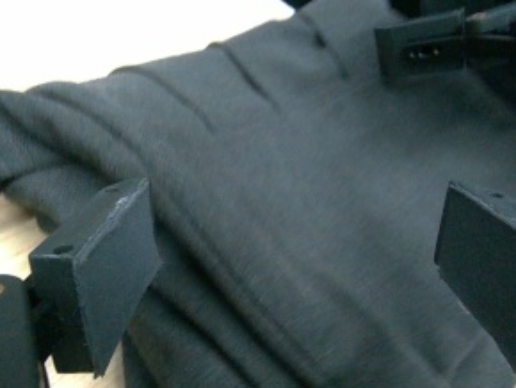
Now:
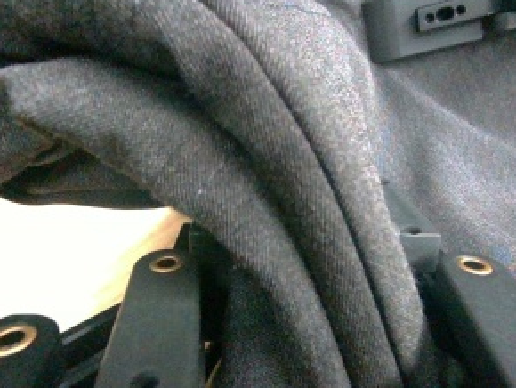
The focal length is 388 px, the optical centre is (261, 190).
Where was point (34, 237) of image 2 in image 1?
hidden
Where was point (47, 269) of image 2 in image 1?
hidden
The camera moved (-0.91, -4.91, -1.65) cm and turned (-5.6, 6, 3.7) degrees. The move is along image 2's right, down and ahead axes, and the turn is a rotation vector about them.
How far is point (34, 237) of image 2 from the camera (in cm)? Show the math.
Same point in image 1: hidden, so can't triangulate
Depth ≈ 18.7 cm
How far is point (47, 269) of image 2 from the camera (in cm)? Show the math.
Same point in image 1: hidden, so can't triangulate
Depth ≈ 18.0 cm
